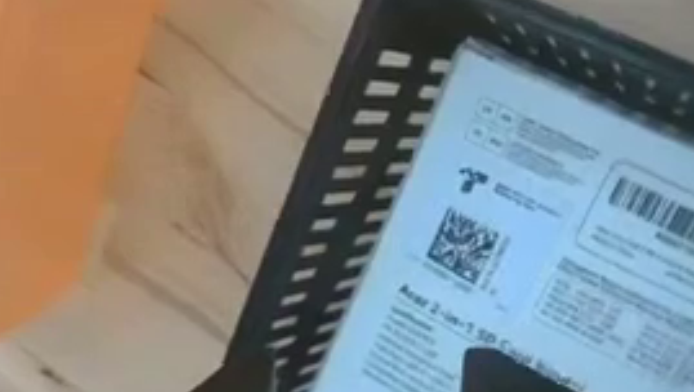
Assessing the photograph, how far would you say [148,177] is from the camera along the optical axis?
0.884 ft

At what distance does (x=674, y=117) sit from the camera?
172 millimetres

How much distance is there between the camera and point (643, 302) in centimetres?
18.1

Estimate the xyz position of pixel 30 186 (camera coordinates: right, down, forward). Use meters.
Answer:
(-0.090, -0.003, 0.235)

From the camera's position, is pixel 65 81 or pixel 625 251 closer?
pixel 625 251

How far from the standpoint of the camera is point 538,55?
17.7cm

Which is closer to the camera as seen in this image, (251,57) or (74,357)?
(251,57)

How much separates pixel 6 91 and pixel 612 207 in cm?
14.5

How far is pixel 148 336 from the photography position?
27.9 cm

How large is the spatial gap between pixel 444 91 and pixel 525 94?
0.055 ft

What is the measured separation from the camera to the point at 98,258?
28.2cm

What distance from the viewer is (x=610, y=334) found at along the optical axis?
0.184 m

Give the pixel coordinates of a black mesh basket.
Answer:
(352, 207)

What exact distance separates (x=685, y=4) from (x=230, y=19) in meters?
0.122

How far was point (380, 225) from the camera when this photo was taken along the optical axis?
198 mm

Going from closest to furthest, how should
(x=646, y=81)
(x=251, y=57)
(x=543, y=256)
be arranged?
(x=646, y=81), (x=543, y=256), (x=251, y=57)

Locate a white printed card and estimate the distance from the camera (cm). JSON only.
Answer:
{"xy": [584, 293], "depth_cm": 18.5}

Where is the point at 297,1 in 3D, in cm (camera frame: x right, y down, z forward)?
(-1.4, -5.5, 24.0)

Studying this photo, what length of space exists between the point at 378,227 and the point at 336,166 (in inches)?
0.74
